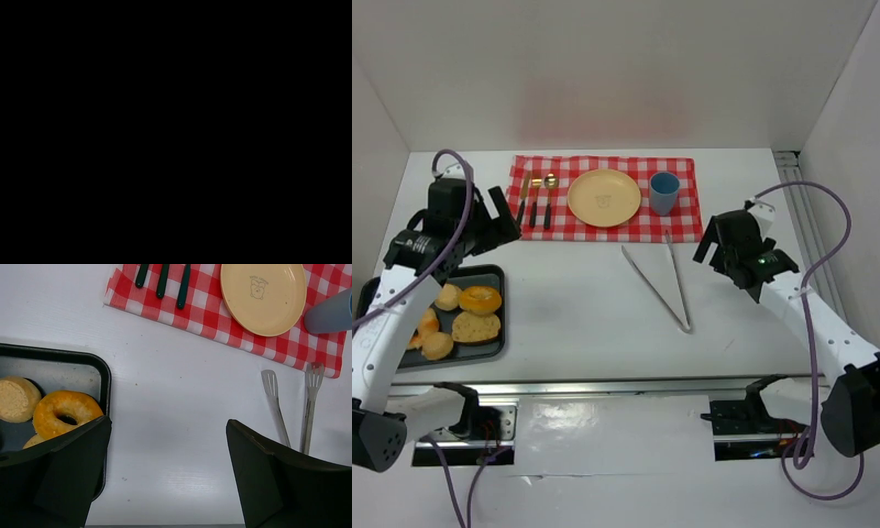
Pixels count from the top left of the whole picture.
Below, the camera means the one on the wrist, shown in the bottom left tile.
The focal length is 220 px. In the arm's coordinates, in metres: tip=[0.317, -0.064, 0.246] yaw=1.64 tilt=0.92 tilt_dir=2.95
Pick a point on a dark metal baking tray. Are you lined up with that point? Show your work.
Dark metal baking tray: at (105, 376)
Spot straight below the gripper: (129, 406)
Gap right in the image ≈ -0.040 m
Gap up in the image ≈ 0.048 m
Image right, in the arm's axes = (cos(yaw), sin(yaw)) = (cos(1.64), sin(1.64)) = (-0.069, 0.998)
Image up, in the arm's axes = (-sin(yaw), cos(yaw)) = (-0.998, -0.069)
Move = gap right × image right + gap up × image up = -0.040 × (-0.069, 0.998) + 0.048 × (-0.998, -0.069) = (-0.045, -0.043) m
Goal = tip + move = (0.317, -0.064) + (-0.045, -0.043) = (0.272, -0.107) m
Length of the move = √((-0.045)² + (-0.043)²) = 0.062 m
Lined up (within 0.02 m)? 0.062 ≥ 0.02, so no
